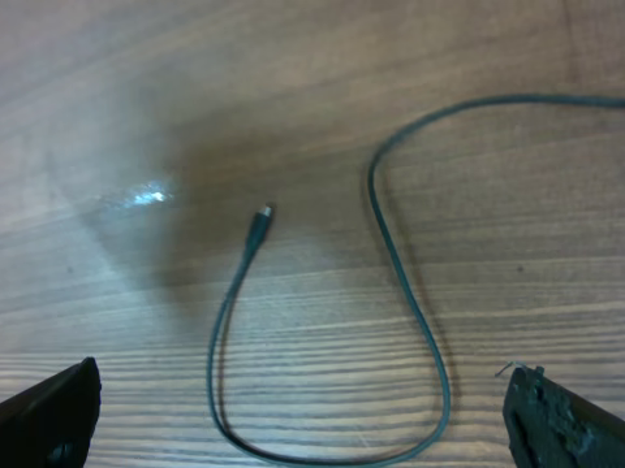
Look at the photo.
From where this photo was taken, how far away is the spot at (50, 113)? About 419mm.
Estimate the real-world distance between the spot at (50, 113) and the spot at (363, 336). About 383mm.
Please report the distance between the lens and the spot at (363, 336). About 269mm.
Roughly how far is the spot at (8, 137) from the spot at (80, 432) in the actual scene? About 470mm.
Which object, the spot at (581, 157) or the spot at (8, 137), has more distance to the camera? The spot at (8, 137).
